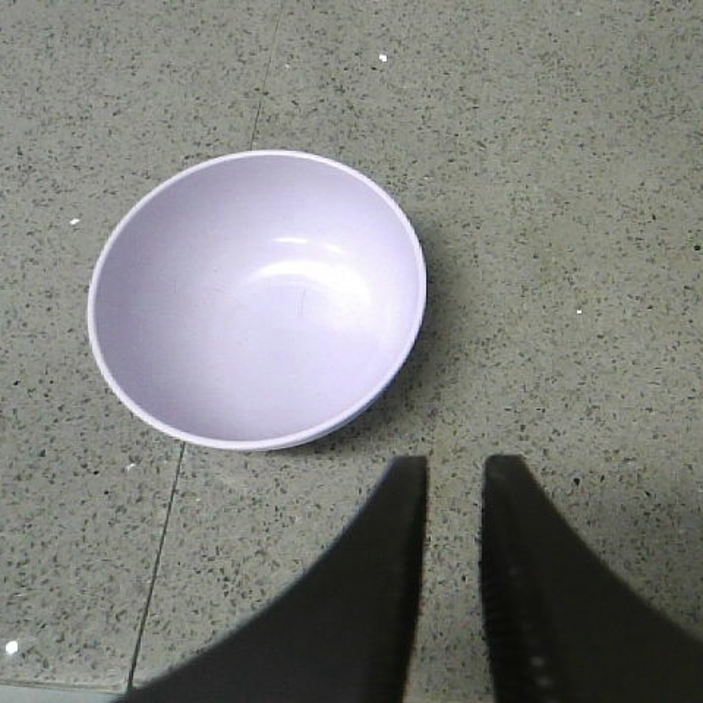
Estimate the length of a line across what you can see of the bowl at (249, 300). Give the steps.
Real span ≈ 13.5 cm
Endpoints: (88, 300), (423, 300)
Apparent span = 423 − 88 = 335 px
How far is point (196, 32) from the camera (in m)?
0.424
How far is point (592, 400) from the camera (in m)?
0.337
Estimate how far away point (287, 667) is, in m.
0.062
